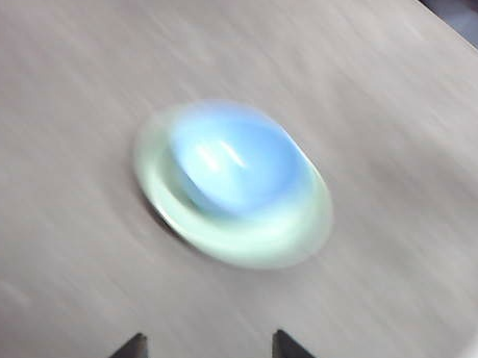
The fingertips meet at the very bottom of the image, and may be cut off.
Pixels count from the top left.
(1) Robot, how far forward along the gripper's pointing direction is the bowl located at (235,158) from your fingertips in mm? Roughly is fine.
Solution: 417mm.
